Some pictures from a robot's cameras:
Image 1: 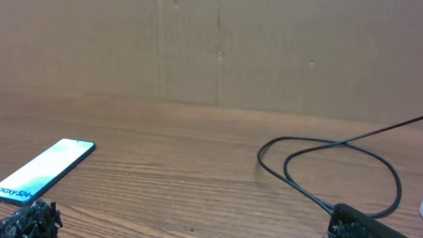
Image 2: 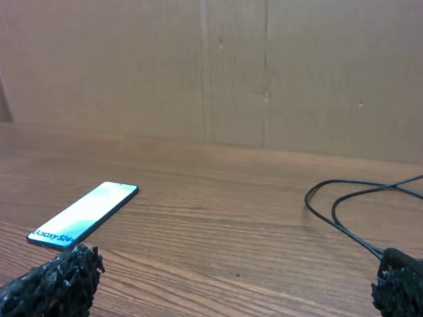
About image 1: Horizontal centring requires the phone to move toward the right.
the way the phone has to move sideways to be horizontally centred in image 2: right.
